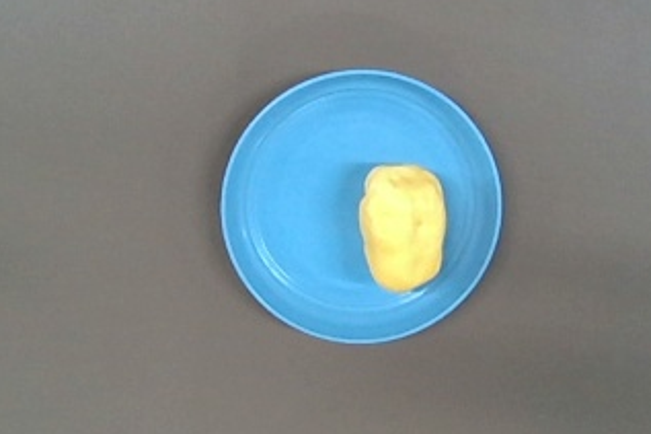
3 inches wide hole, the blue plate pass or not
Answer: No.
